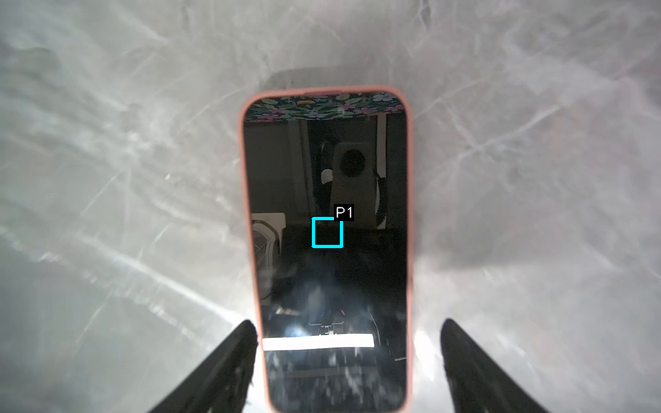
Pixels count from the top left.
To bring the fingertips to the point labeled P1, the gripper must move 1 centimetre to the left, 2 centimetres up and 3 centimetres forward.
